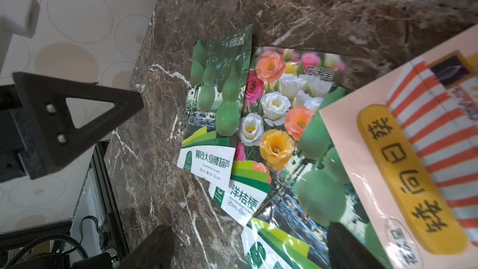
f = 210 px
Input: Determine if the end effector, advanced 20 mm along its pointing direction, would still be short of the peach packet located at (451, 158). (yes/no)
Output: yes
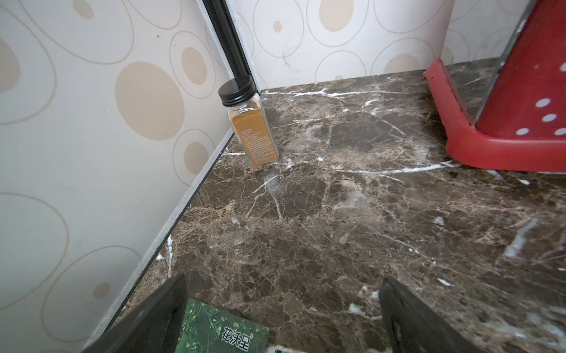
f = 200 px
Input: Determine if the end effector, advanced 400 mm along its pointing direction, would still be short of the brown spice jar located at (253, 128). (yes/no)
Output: no
